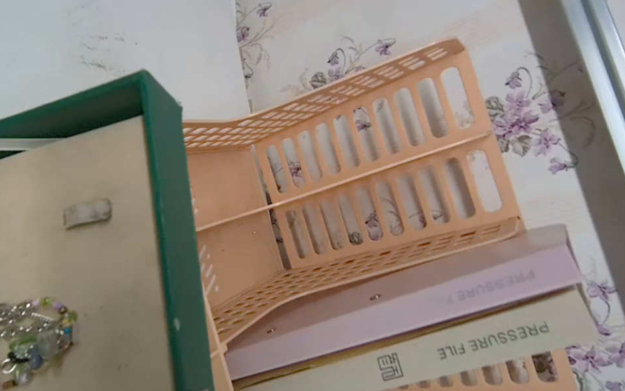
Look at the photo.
Q1. How far from the camera would you say the jewelry box @ 158,210 is, in m?
A1. approximately 0.134m

Q2. Depth of the spot at pixel 237,294 from the viewer, in m?
A2. approximately 0.480m

Q3. Please compare the spot at pixel 358,209 and the spot at pixel 176,153 and say which is nearer to the camera.
A3. the spot at pixel 176,153

Q4. what is distance of the spot at pixel 187,38 to the camera
Answer in m.
A4. approximately 0.523m

